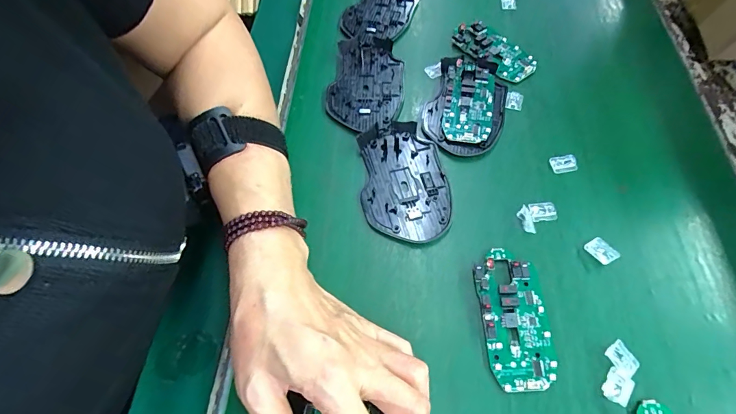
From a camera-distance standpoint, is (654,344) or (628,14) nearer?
(654,344)

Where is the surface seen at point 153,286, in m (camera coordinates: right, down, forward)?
(-0.110, 0.041, 0.208)

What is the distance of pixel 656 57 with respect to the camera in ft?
1.239

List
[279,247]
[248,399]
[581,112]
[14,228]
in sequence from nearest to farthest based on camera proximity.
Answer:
[14,228], [248,399], [279,247], [581,112]

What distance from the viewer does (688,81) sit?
351 millimetres

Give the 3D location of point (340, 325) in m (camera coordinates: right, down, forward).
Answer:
(-0.016, 0.072, 0.235)

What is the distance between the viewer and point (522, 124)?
35.9 cm

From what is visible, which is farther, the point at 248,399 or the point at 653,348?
the point at 653,348

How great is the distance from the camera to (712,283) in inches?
10.38

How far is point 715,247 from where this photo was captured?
0.904 ft

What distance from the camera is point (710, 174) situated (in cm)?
30.6

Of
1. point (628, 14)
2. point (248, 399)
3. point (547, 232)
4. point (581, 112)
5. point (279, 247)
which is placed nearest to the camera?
point (248, 399)

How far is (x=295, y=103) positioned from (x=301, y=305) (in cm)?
21.9

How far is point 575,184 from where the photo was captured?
0.318 m

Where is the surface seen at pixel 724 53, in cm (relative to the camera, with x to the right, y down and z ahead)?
(33.0, -14.2, 33.2)

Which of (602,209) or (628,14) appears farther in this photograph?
(628,14)

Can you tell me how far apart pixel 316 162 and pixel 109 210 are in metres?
0.183

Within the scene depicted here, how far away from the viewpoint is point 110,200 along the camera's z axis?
0.183 meters

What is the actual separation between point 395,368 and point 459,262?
0.100 metres

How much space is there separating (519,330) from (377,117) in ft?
0.724

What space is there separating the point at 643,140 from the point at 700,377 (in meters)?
0.199

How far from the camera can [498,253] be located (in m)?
0.291

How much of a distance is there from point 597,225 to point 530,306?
9.4 centimetres
